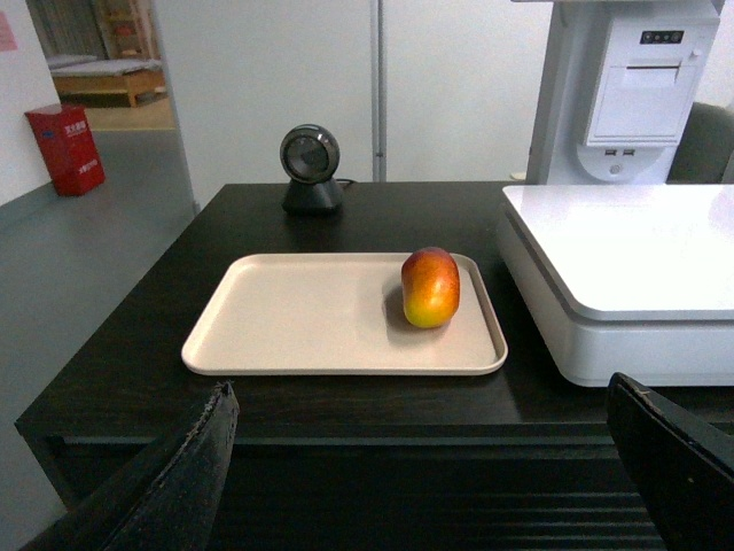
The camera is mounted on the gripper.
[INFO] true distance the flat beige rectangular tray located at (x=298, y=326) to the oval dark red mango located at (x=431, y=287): 14 centimeters.
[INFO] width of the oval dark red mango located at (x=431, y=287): 6 centimeters.
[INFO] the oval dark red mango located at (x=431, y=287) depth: 45 centimeters.
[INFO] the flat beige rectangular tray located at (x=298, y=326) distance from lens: 48 centimeters.
